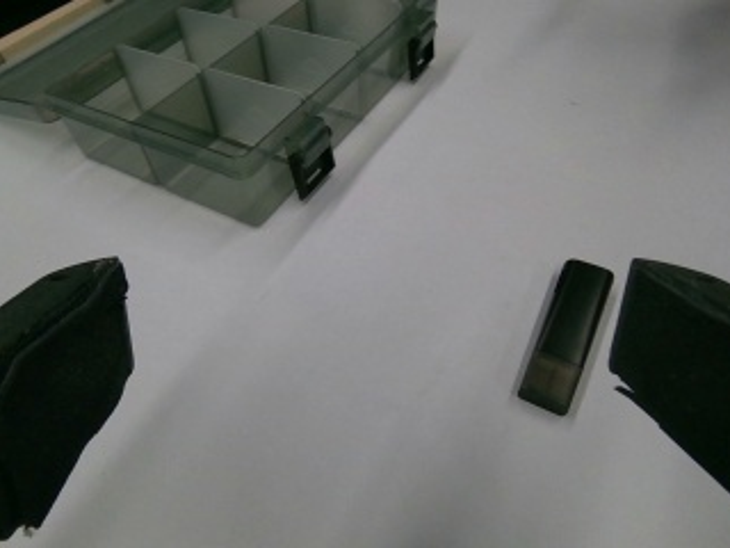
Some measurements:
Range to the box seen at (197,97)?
Roughly 243 mm.
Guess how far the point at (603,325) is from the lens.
Somewhere near 188 mm.
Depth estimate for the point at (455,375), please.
About 176 mm.
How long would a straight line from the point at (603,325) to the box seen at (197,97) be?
Estimated: 210 mm.
